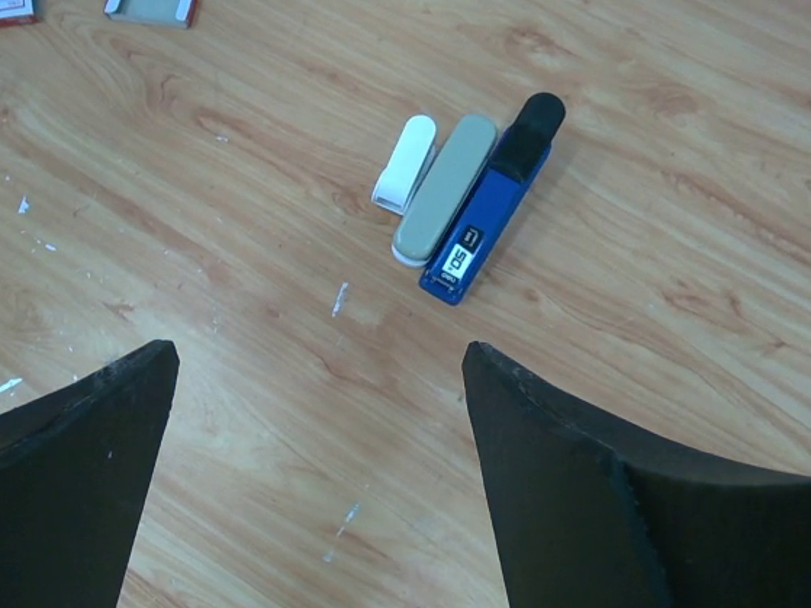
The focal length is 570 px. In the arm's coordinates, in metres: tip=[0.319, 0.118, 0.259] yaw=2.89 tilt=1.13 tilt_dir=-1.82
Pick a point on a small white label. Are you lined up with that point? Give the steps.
Small white label: pixel (457, 261)
Where the gripper would land, going straight down: (338, 402)
Gap right in the image: about 0.078 m
Gap up in the image: about 0.088 m
Image right, in the arm's axes = (cos(yaw), sin(yaw)) = (cos(2.89), sin(2.89)) = (-0.969, 0.249)
Image up, in the arm's axes = (-sin(yaw), cos(yaw)) = (-0.249, -0.969)
Move = gap right * image right + gap up * image up = 0.078 * (-0.969, 0.249) + 0.088 * (-0.249, -0.969) = (-0.097, -0.066) m
Target = tip + move = (0.319, 0.118) + (-0.097, -0.066) = (0.222, 0.052) m
Length of the move = sqrt((-0.097)^2 + (-0.066)^2) = 0.117 m
Lined up (within 0.02 m)? 0.117 >= 0.02, so no
